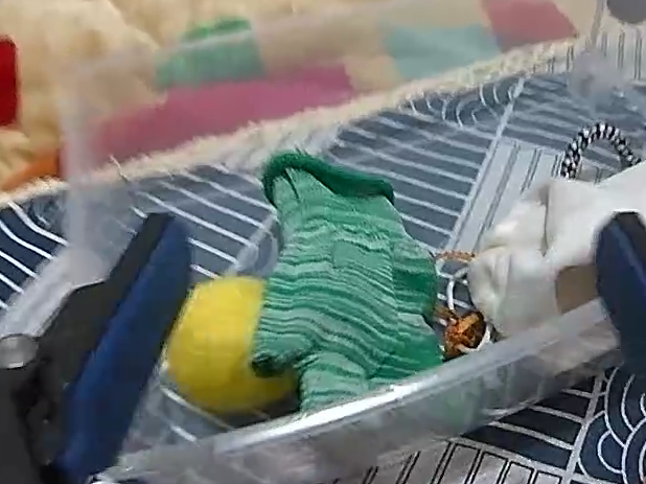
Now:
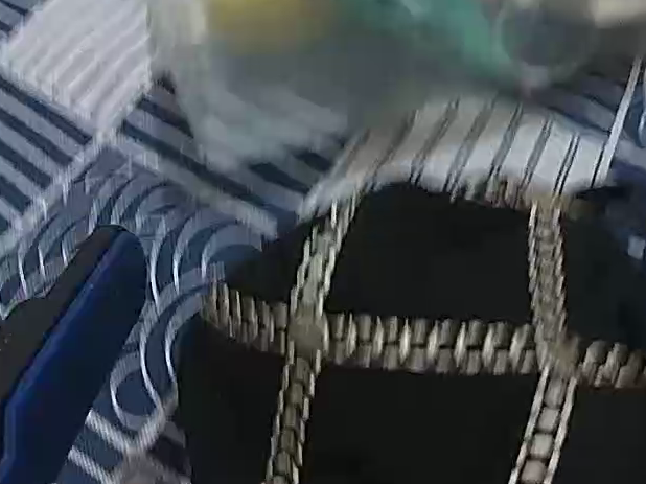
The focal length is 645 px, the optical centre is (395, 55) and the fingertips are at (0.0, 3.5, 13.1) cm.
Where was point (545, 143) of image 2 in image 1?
out of view
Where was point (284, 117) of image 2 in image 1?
[258, 474]
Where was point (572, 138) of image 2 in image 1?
[528, 479]
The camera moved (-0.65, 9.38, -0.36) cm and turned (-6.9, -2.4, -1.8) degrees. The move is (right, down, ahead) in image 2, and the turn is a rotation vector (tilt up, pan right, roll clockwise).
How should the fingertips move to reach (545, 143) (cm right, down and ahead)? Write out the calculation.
Same point in image 1: out of view, so can't triangulate
Estimated depth ~ 19.8 cm
Right of the camera = (x - centre x) * depth / focal length = (545 - 395) * 19.8 / 645 = 4.6 cm
Down from the camera = (y - centre y) * depth / focal length = (143 - 55) * 19.8 / 645 = 2.7 cm
From the fingertips = (right, down, depth) - fingertips = (4.6, 2.7, 19.8) - (0.0, 3.5, 13.1) = (4.6, -0.8, 6.7) cm
Between the fingers? no
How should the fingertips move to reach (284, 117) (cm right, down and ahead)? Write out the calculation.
Same point in image 1: (258, 474)
Lens distortion: too large to triangulate
Estimated depth ~ 18.2 cm
Right of the camera = (x - centre x) * depth / focal length = (284 - 395) * 18.2 / 645 = -3.1 cm
Down from the camera = (y - centre y) * depth / focal length = (117 - 55) * 18.2 / 645 = 1.7 cm
From the fingertips = (right, down, depth) - fingertips = (-3.1, 1.7, 18.2) - (0.0, 3.5, 13.1) = (-3.1, -1.8, 5.1) cm
Between the fingers? no
